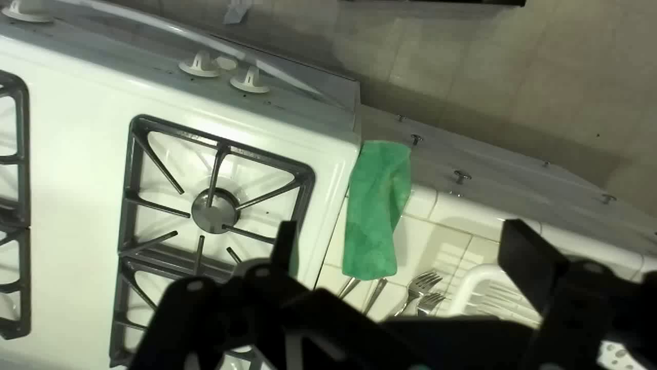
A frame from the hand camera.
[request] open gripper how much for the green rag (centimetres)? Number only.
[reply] 7.7
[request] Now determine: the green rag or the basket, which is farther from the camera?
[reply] green rag
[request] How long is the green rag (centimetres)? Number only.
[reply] 19.9
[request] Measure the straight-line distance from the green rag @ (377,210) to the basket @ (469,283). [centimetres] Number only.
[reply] 14.4
